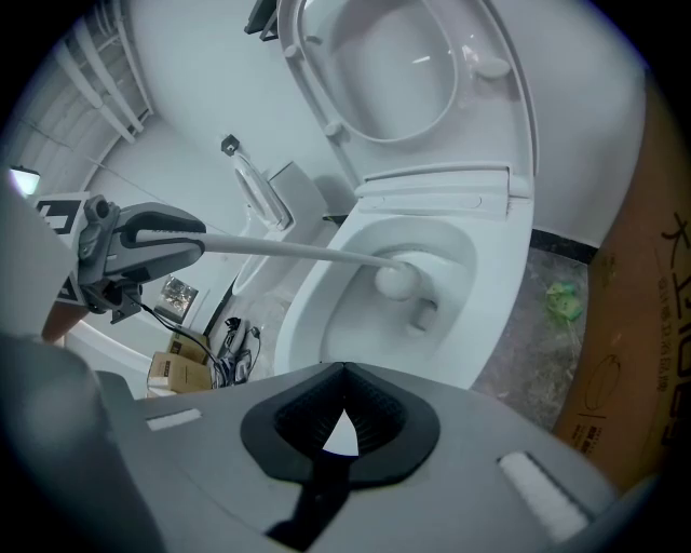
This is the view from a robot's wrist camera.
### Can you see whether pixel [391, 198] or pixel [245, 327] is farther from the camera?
pixel [245, 327]

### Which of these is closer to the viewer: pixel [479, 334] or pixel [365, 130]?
pixel [479, 334]

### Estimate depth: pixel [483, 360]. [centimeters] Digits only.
12.2

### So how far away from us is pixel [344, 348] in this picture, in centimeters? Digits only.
37.6

